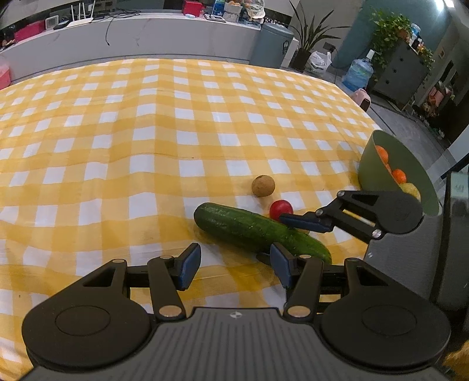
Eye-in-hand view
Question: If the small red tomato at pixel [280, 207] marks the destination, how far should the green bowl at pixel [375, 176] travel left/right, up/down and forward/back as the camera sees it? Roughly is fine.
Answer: left: 0.17 metres, down: 0.04 metres, back: 0.05 metres

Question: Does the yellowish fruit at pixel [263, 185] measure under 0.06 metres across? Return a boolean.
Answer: true

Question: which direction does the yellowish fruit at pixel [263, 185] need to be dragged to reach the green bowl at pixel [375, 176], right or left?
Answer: right

